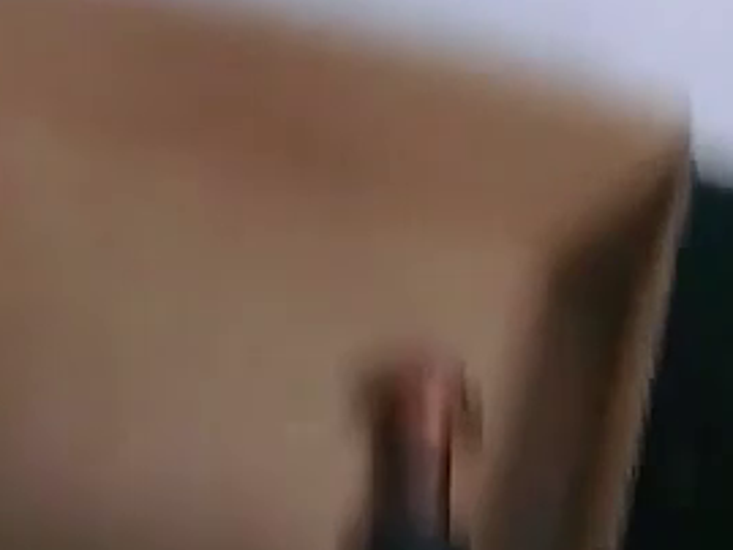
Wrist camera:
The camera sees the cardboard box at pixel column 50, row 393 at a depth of 22.9 cm.
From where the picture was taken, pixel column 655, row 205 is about 23.5 cm away.
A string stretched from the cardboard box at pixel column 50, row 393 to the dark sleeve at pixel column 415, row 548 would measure 7.7 cm.
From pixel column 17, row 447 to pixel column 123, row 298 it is 3.8 cm.
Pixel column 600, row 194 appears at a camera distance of 23.6 cm.
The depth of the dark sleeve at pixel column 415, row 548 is 19.8 cm.
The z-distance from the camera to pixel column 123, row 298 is 24.4 cm.
